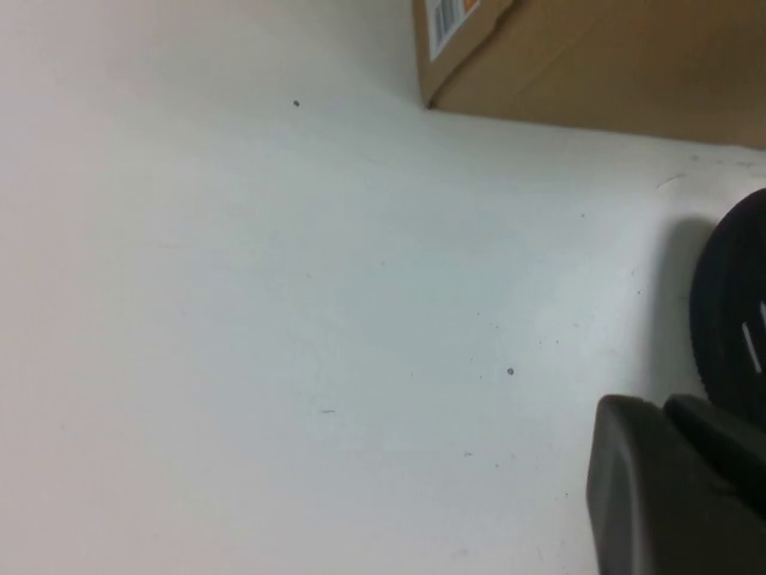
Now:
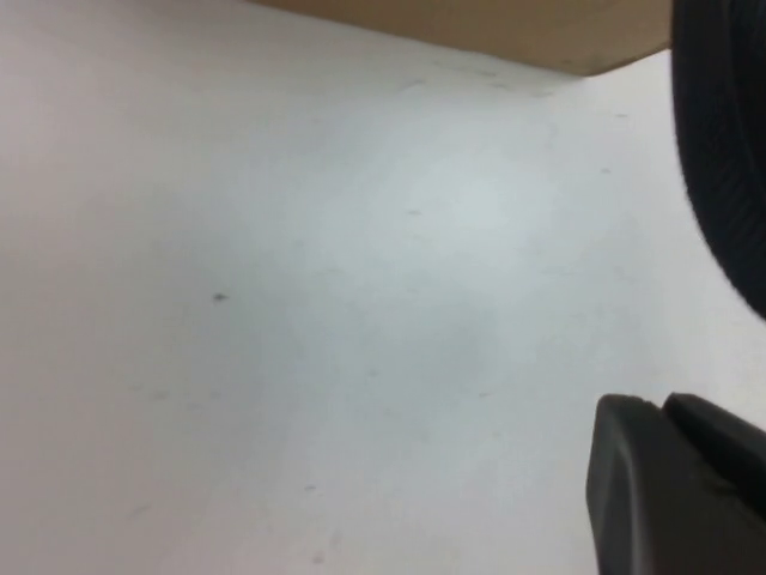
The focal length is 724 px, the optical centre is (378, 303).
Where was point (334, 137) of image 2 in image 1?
[617, 232]
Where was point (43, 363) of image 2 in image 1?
[385, 423]
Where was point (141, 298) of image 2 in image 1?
[457, 373]
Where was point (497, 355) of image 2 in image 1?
out of view
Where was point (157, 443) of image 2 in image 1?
[469, 500]
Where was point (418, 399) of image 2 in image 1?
hidden
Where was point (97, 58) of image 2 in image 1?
[425, 180]
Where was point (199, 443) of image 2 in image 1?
[503, 504]
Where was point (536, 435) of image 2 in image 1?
out of view
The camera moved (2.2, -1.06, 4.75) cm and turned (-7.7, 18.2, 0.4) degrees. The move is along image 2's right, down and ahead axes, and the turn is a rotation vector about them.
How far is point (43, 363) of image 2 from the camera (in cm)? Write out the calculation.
In image 1: (385, 423)
Lens distortion: small
Corrected for the turn = (385, 423) rotated by (7.7, -18.2, -0.4) degrees = (149, 328)
Parallax in x = 149 − 43 = 106 px
Pixels from centre = 149 − 378 = -229 px
Depth = (focal length × move right − pixels from centre × move ahead) / parallax = (724 × 2.2 − (-229) × 4.75) / 106 = (1592.8 − (-1087.75)) / 106 = 2680.55 / 106 = 25.3 cm
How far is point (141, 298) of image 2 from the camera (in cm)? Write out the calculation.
In image 1: (457, 373)
Lens distortion: small
Corrected for the turn = (457, 373) rotated by (7.7, -18.2, -0.4) degrees = (224, 275)
Parallax in x = 224 − 141 = 83 px
Pixels from centre = 224 − 378 = -154 px
Depth = (focal length × move right − pixels from centre × move ahead) / parallax = (724 × 2.2 − (-154) × 4.75) / 83 = (1592.8 − (-731.5)) / 83 = 2324.3 / 83 = 28.0 cm
